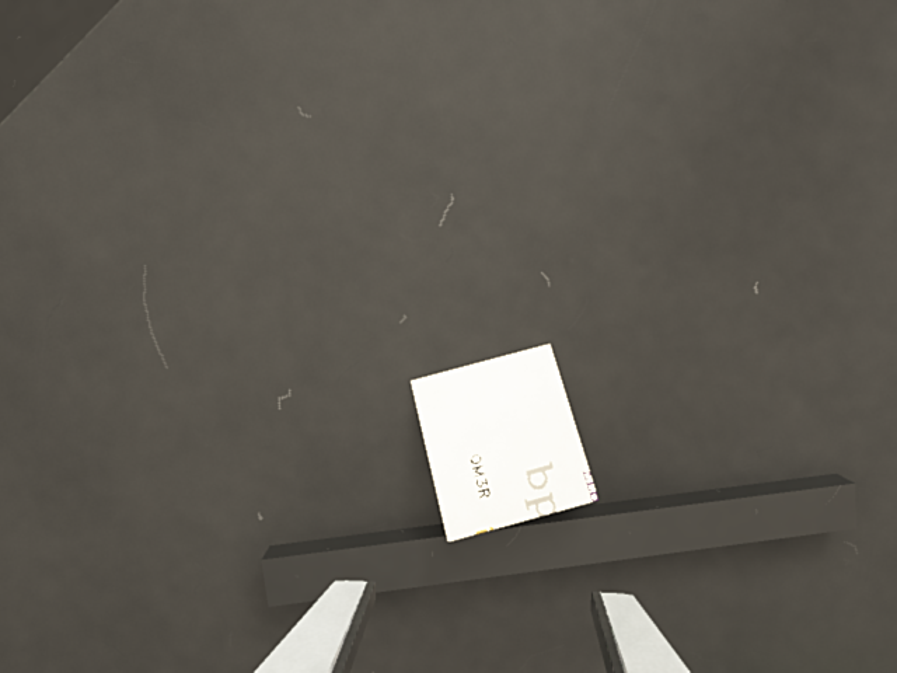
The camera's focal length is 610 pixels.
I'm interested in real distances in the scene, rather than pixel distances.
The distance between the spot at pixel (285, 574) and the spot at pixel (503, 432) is 4 inches.
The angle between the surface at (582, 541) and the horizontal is 0°.
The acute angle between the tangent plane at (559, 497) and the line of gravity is 64°.
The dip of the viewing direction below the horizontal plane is 83°.
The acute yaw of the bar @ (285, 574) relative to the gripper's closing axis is 8°.
